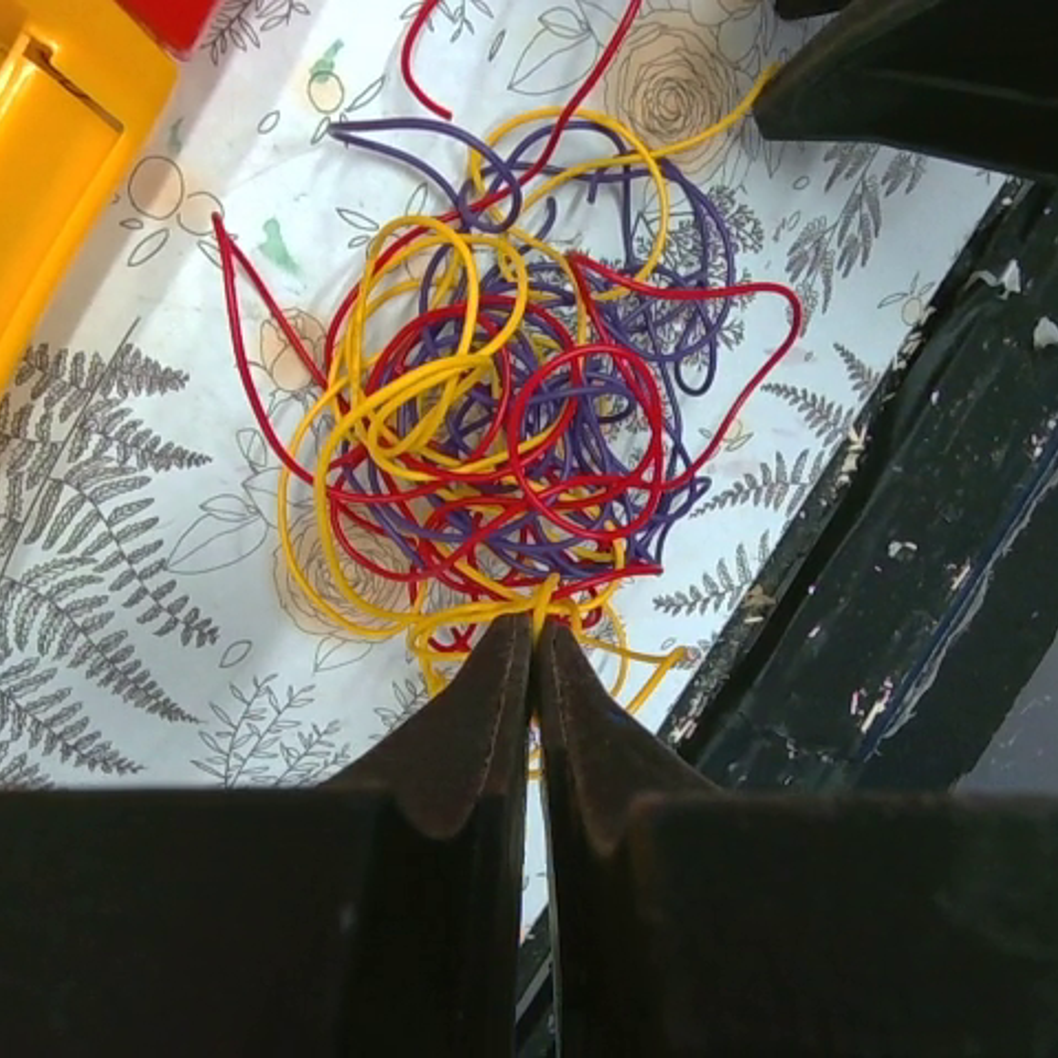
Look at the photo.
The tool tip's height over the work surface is 0.087 m.
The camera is 0.215 m above the work surface.
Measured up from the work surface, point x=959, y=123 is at 0.054 m.
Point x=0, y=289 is 0.036 m above the work surface.
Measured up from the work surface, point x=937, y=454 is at 0.000 m.
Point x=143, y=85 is 0.035 m above the work surface.
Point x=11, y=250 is 0.037 m above the work surface.
